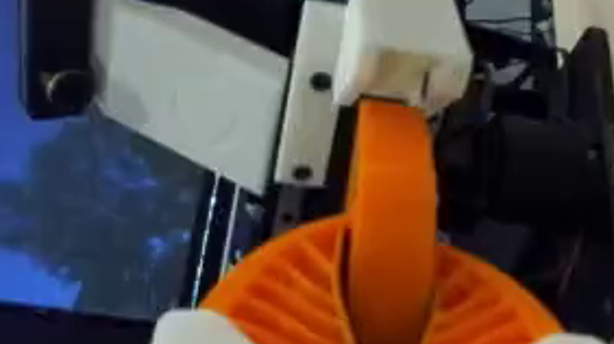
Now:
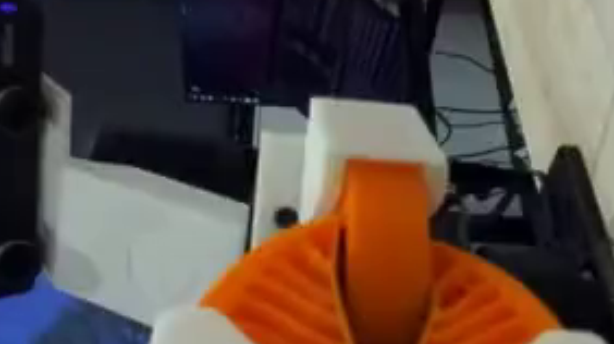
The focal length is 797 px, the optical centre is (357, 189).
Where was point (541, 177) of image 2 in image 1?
[564, 55]
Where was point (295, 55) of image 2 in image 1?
out of view
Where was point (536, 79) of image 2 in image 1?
out of view
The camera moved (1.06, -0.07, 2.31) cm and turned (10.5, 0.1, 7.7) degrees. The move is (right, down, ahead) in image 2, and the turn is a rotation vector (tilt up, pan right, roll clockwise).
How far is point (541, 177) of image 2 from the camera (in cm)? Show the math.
Match in image 1: (564, 55)
Lens distortion: small
With the camera's turn undone = (564, 55) rotated by (-10.5, -0.1, -7.7) degrees = (549, 176)
Parallax in x = 549 − 541 = 8 px, too small to triangulate
Estimated depth ≈ 53.1 cm
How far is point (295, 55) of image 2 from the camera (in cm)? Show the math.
Match in image 1: out of view, so can't triangulate
Estimated depth ≈ 117.3 cm
